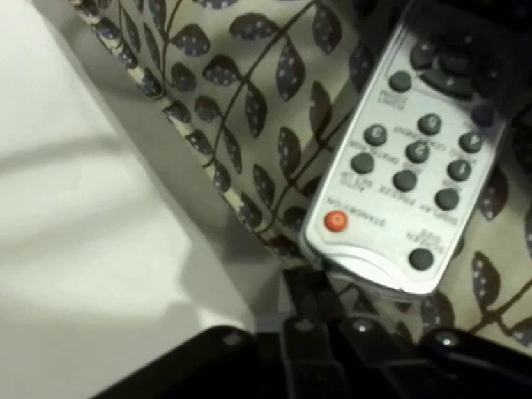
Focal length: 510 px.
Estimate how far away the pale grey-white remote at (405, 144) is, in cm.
16.0
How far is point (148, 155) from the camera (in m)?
0.314
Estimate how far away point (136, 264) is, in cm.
29.5
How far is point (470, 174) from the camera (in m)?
0.161
